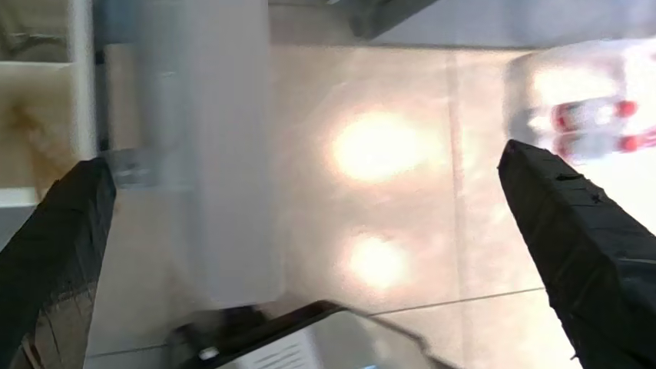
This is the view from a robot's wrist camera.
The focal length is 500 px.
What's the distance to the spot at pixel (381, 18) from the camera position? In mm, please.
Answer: The depth of the spot at pixel (381, 18) is 869 mm.
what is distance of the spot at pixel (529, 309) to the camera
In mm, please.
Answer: The camera sees the spot at pixel (529, 309) at a depth of 1120 mm.
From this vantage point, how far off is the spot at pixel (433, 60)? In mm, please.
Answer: In this image, the depth of the spot at pixel (433, 60) is roughly 1011 mm.
